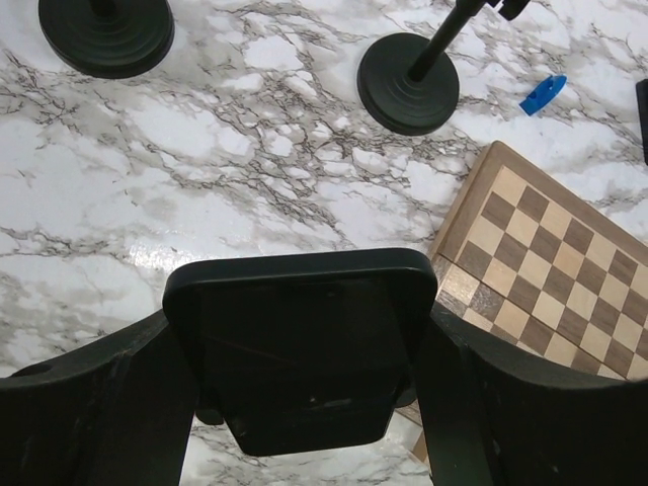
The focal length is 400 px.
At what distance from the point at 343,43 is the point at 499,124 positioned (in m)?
0.195

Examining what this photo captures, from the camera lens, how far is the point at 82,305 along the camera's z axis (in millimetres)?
329

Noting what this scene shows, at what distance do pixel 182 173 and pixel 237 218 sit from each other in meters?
0.064

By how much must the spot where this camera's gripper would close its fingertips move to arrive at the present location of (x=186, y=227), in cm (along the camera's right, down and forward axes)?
(-12.0, -3.7, 20.8)

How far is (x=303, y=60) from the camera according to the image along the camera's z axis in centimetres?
40.7

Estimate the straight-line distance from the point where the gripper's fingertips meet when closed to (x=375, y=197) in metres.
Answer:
0.265

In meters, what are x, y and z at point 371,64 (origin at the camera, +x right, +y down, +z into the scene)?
(0.046, -0.189, 0.406)

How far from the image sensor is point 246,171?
37.6 cm

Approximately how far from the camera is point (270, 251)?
0.369 m

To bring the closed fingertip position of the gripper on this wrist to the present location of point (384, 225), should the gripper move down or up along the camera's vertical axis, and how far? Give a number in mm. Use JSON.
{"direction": "up", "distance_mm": 41}

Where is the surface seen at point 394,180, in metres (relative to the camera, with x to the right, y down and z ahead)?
(0.069, -0.069, 0.407)

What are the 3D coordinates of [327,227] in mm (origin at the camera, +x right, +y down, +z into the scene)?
(1, -20, 384)

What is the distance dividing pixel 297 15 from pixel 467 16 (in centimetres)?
18.4

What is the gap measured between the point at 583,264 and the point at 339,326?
395mm

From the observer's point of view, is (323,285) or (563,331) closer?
(323,285)

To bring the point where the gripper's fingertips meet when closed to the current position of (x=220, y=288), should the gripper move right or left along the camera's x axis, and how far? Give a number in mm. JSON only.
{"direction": "left", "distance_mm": 22}

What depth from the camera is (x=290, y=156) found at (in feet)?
1.271

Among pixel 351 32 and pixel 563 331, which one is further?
pixel 351 32

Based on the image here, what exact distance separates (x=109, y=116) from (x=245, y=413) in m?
0.329

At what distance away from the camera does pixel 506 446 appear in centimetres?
4.1

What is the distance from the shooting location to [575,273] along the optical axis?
15.94 inches

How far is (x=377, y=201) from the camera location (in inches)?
15.70

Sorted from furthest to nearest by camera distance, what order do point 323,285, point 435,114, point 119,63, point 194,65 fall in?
point 435,114
point 194,65
point 119,63
point 323,285

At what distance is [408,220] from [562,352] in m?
0.200

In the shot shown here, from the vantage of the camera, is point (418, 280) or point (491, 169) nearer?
point (418, 280)

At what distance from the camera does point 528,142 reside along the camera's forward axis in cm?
45.0

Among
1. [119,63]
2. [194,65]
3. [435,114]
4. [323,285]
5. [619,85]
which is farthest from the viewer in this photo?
[619,85]
